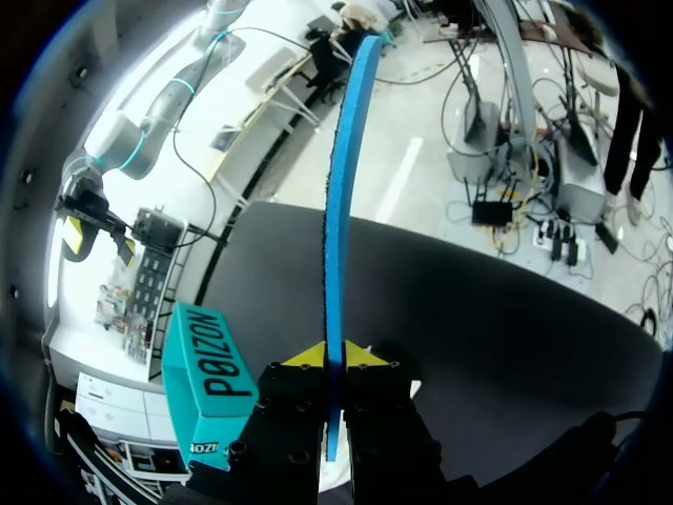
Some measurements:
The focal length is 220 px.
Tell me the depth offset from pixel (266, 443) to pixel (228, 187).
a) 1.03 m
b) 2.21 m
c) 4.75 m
b) 2.21 m
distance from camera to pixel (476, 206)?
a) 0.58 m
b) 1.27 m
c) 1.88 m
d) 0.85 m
d) 0.85 m
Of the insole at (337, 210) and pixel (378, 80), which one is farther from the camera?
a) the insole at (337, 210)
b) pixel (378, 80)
b) pixel (378, 80)
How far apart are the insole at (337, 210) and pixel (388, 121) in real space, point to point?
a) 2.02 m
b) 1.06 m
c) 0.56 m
a) 2.02 m
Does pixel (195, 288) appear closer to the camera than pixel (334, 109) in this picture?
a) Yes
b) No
b) No
